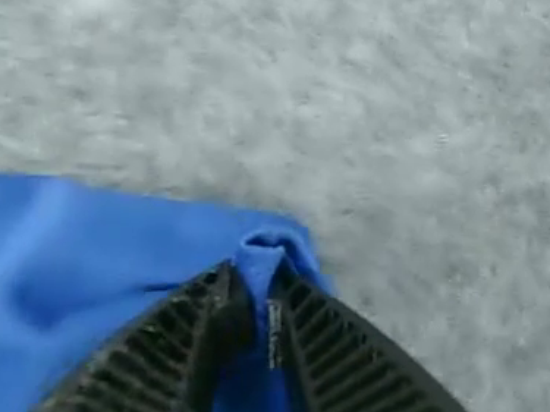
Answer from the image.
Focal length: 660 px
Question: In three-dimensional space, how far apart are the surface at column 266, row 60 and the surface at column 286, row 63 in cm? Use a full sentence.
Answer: Going straight from the surface at column 266, row 60 to the surface at column 286, row 63 covers 0.5 centimeters.

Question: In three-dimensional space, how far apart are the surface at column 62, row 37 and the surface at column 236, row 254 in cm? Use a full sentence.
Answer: Going straight from the surface at column 62, row 37 to the surface at column 236, row 254 covers 7.0 centimeters.

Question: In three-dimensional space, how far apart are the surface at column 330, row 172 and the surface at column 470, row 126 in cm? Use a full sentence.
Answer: Going straight from the surface at column 330, row 172 to the surface at column 470, row 126 covers 4.2 centimeters.

